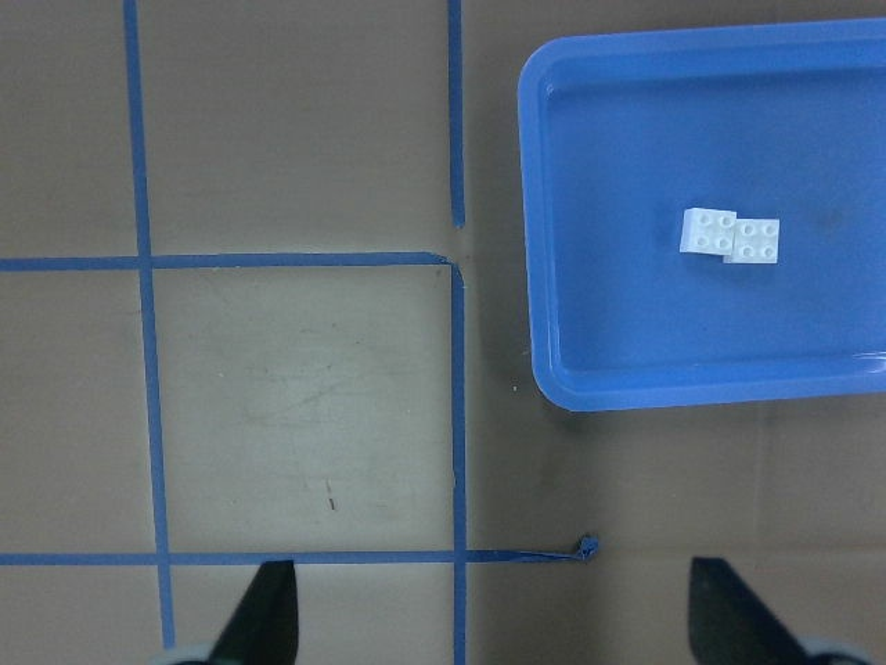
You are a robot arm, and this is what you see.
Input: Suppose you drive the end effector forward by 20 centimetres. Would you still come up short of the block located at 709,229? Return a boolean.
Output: True
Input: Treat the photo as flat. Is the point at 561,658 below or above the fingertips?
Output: Below
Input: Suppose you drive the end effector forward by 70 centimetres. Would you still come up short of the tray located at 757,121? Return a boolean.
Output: False
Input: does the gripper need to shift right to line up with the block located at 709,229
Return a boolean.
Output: True
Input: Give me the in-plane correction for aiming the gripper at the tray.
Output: Right by 21.9 centimetres, then up by 18.0 centimetres
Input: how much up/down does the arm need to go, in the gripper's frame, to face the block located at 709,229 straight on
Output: Up by 9.9 centimetres
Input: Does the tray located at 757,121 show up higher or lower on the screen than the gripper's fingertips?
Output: Higher
